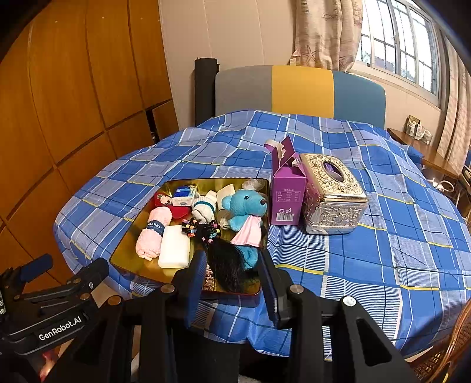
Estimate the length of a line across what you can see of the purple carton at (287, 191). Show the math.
Actual span ≈ 18.1 cm
Edges: (284, 137), (290, 225)
Apparent span = √((290 − 284)² + (225 − 137)²) = 88 px
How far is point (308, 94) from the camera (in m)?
0.850
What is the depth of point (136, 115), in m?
1.027
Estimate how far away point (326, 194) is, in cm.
28.2
